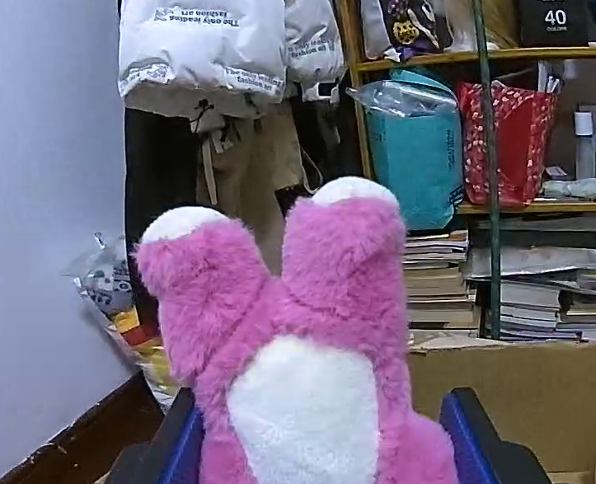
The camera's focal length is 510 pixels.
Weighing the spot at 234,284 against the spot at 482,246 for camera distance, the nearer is the spot at 234,284.
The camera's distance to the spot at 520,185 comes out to 97.6cm.
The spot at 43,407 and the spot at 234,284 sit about 114.9cm from each other.
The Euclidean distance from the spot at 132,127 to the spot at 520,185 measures 81.6cm.
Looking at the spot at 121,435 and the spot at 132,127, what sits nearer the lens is the spot at 132,127.
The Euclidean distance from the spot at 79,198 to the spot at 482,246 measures 92.8cm.
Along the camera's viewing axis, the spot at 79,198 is 112.1cm out.
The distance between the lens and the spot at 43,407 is 102.4cm.
